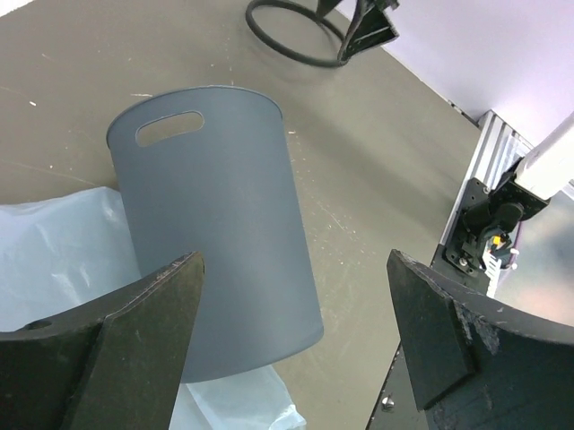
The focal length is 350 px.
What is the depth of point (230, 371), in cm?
28.0
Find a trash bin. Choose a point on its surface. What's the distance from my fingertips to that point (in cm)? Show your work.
Where the fingertips would meet: pixel (293, 260), depth ≈ 14.9 cm
Trash bin: pixel (210, 190), depth ≈ 30.0 cm
Ahead = object depth − fingertip depth = 30.0 − 14.9 = 15.1 cm
Right of the fingertips ≈ -7.0 cm
Down from the fingertips ≈ -4.1 cm
Distance = √(ahead² + right² + down²) = √(15.1² + (-7.0)² + (-4.1)²) = 17.1 cm
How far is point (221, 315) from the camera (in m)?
0.286
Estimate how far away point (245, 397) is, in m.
0.355
